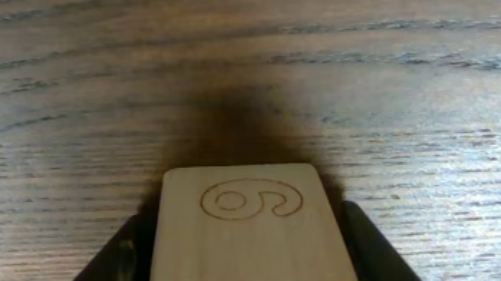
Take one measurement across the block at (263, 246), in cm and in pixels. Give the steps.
Physical size ≈ 3.1 cm
Endpoints: (155, 246), (345, 246)
Size in the image = 345 - 155 = 190 px
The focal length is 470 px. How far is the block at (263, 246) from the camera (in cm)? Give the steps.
Depth = focal length · physical size / size in the image = 470 · 3.1 / 190 = 7.7 cm
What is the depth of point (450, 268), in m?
0.105
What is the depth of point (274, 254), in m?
0.074
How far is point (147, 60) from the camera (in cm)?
8.3
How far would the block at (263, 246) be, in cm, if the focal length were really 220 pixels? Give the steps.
Depth = focal length · physical size / size in the image = 220 · 3.1 / 190 = 3.6 cm
